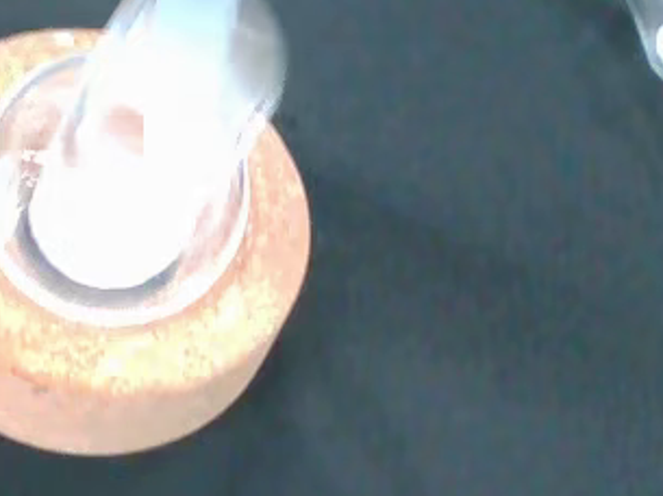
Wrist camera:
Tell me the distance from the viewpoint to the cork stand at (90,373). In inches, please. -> roughly 9.0 inches
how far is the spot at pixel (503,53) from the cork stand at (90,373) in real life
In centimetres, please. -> roughly 15.4 centimetres
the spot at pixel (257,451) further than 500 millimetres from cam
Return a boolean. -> false
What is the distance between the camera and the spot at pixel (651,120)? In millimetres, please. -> roughly 339 millimetres
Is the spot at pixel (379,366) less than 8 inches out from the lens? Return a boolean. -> false
